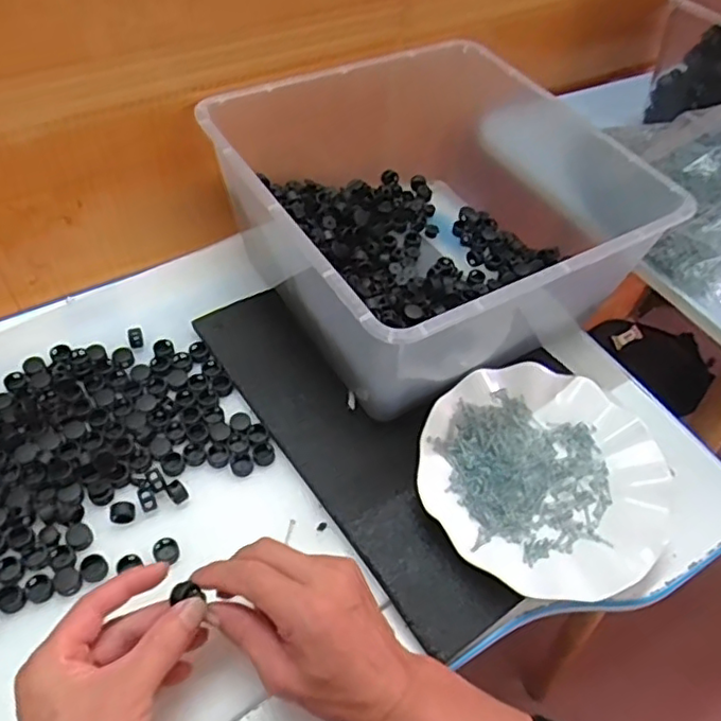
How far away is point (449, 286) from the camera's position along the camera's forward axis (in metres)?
0.602

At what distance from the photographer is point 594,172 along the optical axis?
1.939ft

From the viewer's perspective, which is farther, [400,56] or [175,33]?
[400,56]

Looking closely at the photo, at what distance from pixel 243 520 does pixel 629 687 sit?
87.6 cm

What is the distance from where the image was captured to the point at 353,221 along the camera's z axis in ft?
2.062

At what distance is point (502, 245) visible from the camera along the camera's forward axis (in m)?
0.654

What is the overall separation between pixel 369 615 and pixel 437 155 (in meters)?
0.499

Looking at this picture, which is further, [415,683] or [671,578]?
[671,578]

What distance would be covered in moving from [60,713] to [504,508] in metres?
0.302

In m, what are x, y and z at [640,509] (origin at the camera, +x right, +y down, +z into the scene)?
(0.208, 0.110, 0.483)

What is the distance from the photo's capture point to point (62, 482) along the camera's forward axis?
1.544ft

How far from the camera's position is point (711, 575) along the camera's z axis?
1117 millimetres

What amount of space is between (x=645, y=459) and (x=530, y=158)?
31.7 centimetres

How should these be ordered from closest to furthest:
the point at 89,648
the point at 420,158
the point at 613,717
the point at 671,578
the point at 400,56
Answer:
the point at 89,648 → the point at 671,578 → the point at 400,56 → the point at 420,158 → the point at 613,717

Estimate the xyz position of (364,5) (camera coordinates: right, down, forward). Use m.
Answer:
(0.003, -0.308, 0.566)

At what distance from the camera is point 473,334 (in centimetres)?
54.9

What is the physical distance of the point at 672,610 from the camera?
1087mm

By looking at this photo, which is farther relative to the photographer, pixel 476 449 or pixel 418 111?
pixel 418 111

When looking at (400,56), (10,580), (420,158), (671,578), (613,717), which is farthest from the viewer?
(613,717)

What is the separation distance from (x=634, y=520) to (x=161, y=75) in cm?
49.4

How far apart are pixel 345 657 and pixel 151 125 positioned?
1.412ft

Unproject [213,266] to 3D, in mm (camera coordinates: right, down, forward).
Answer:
(-139, -89, 618)

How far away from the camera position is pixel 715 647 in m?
1.080
